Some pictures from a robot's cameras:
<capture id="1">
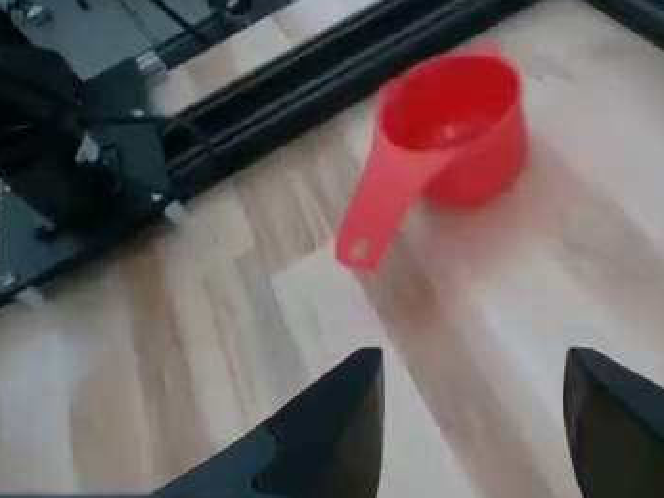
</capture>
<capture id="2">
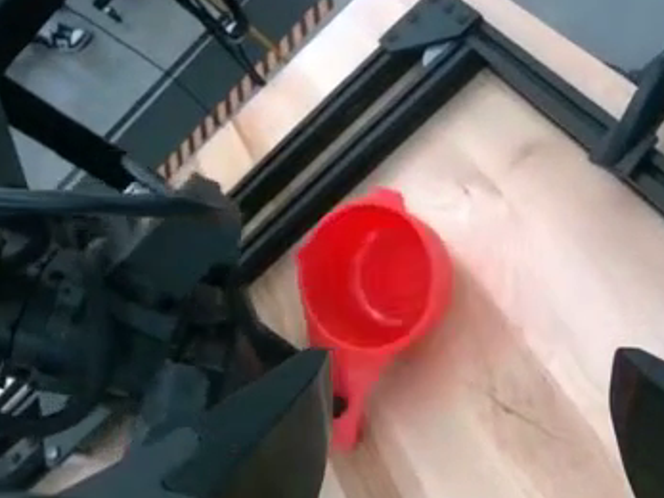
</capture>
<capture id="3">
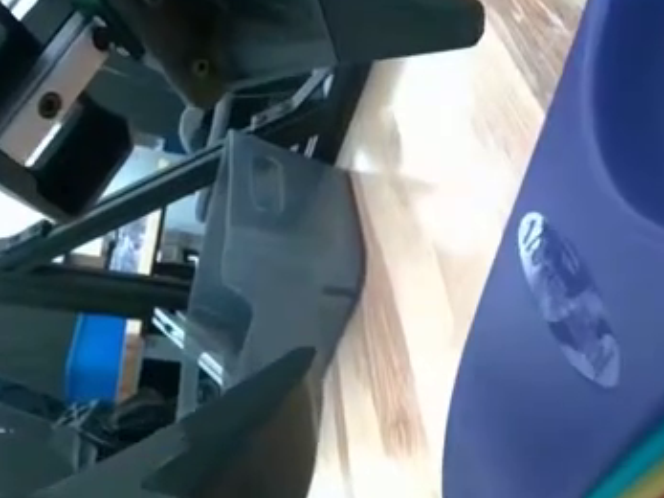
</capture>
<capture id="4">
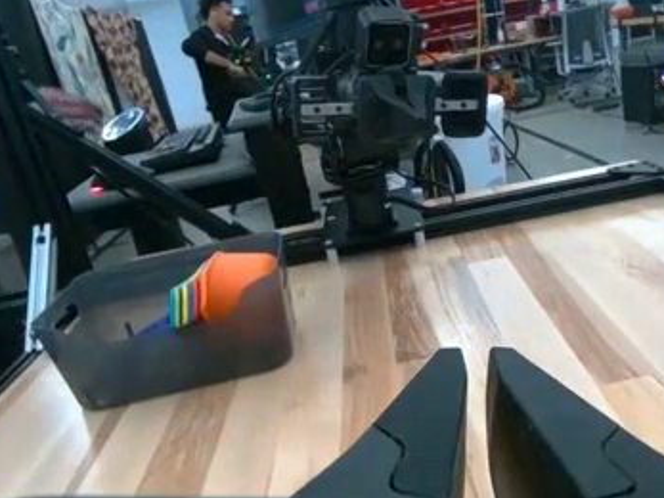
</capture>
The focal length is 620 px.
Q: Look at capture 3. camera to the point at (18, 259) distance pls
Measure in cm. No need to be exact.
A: 53 cm
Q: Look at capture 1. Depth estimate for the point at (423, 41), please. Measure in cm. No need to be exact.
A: 42 cm
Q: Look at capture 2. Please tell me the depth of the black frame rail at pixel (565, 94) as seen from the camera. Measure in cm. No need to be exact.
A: 35 cm
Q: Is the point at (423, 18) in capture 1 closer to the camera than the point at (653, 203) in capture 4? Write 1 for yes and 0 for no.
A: 1
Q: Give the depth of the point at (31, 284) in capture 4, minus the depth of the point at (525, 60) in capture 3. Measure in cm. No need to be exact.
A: 51 cm
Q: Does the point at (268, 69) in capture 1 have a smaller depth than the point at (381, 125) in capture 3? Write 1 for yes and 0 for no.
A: 0
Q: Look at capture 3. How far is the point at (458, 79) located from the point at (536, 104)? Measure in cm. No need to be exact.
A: 6 cm
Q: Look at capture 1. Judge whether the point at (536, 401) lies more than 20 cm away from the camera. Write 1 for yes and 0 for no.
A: 1
